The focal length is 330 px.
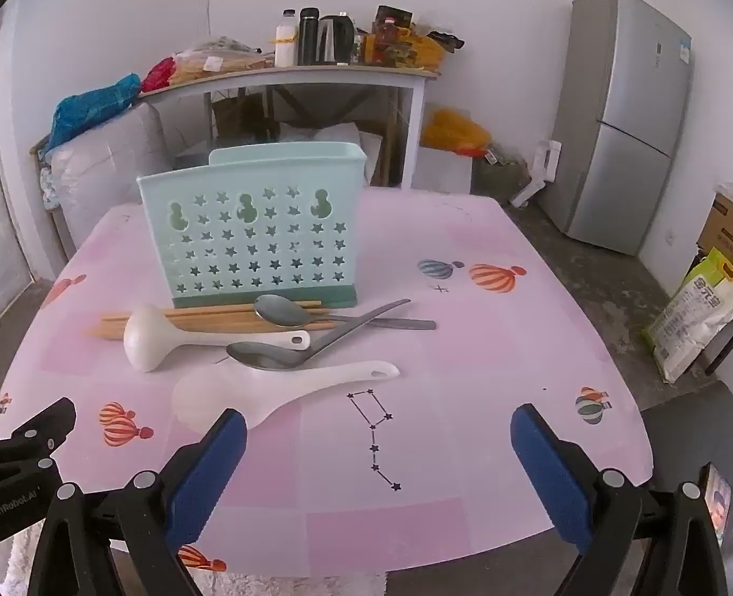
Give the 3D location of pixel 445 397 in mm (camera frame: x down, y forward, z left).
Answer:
(76, 238, -61)

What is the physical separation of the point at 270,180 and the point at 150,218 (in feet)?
0.358

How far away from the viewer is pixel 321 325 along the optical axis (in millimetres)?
289

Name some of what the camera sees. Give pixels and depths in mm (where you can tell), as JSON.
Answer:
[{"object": "cluttered shelf table", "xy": [293, 76], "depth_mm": 815}, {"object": "pale green utensil holder", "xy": [251, 231], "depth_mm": 256}, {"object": "pink table", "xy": [485, 343], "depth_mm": 290}, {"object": "translucent white rice paddle", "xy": [251, 390], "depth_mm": 230}, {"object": "grey fridge", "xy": [625, 123]}, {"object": "white ladle", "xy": [152, 343], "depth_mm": 227}]

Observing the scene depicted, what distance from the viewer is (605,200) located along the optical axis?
1.437 meters

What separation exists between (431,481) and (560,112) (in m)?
2.317

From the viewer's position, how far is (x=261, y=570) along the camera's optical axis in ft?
0.421

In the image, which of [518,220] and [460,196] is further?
[518,220]

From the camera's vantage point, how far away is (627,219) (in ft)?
4.814

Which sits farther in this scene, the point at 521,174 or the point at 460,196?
the point at 521,174

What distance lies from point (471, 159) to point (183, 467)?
1903 mm

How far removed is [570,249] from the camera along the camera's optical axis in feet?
5.198

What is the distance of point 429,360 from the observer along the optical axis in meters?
0.268

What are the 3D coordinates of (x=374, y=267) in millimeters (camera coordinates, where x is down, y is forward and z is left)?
(-35, 376, -9)

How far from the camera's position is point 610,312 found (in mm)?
1145

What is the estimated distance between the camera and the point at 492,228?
50.6 centimetres

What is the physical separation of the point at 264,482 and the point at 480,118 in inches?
89.74

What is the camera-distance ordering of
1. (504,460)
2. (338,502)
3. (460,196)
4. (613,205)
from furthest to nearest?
(613,205), (460,196), (504,460), (338,502)
